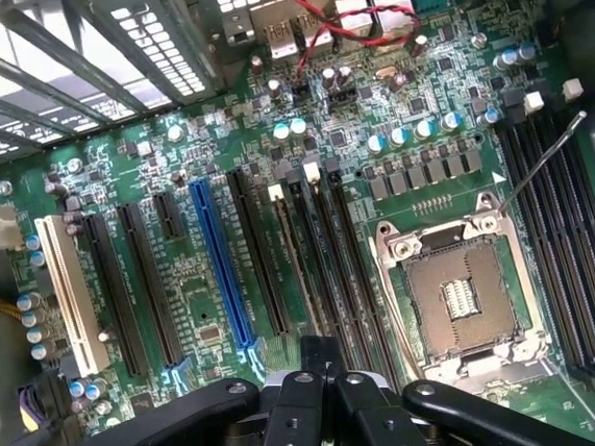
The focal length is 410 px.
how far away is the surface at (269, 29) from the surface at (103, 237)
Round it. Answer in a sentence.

My estimate is 0.14 m.

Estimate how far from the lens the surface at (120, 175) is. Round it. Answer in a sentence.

The depth is 0.22 m.

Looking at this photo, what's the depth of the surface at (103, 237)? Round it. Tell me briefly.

Estimated at 0.22 m.

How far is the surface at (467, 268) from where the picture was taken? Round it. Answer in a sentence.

That's 0.22 m.

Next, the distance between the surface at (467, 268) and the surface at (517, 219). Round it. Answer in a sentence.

My estimate is 0.04 m.

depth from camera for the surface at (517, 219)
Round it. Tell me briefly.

Maybe 0.22 m.

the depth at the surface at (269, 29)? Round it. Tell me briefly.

0.21 m or so.

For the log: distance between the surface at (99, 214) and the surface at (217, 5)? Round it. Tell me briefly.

Estimated: 0.12 m.

